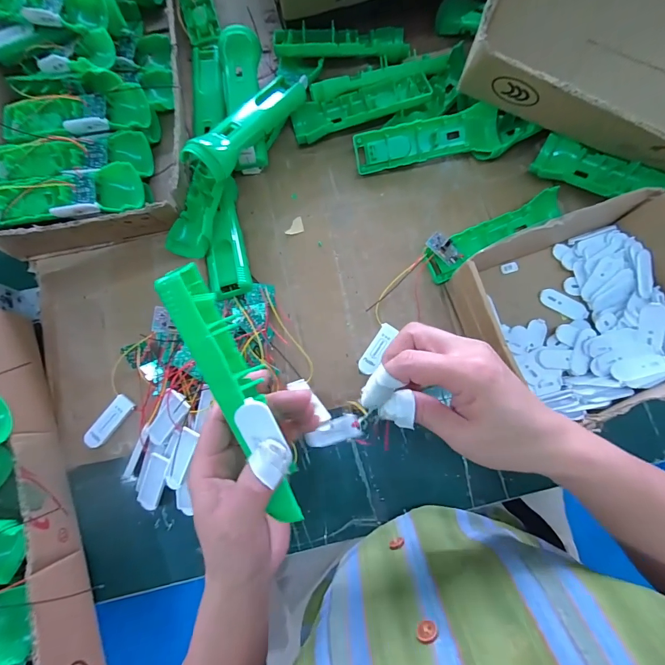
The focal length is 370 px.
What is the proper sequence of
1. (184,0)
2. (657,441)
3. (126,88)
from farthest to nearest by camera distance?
(184,0) → (126,88) → (657,441)

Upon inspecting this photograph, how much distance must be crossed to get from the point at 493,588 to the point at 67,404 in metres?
0.420

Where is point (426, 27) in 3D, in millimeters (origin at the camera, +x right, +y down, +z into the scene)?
(126, -406, 503)

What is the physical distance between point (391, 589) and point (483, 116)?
0.468 metres

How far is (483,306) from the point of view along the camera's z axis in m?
0.333

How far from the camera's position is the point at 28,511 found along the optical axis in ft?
1.020

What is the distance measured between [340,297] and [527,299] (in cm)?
19.9

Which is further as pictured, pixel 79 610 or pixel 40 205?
pixel 40 205

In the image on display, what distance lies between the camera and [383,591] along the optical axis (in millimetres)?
252

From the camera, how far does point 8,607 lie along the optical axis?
1.060 ft

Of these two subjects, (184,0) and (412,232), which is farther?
(184,0)

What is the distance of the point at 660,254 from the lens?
37.4 centimetres

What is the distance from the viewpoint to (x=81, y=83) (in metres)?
0.426

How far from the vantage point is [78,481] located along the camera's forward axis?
0.373 meters

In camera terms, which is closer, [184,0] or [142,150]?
[142,150]

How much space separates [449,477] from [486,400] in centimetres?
19.8

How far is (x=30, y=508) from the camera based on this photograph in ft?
1.028

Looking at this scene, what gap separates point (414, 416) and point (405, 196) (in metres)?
0.292

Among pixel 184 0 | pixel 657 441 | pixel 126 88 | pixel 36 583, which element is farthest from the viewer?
pixel 184 0

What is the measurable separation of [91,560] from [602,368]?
0.533 m

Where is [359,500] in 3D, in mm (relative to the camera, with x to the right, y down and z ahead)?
(27, 166, 368)

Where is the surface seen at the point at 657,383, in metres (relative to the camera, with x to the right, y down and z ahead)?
(0.304, 0.047, 0.351)

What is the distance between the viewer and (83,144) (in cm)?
40.4
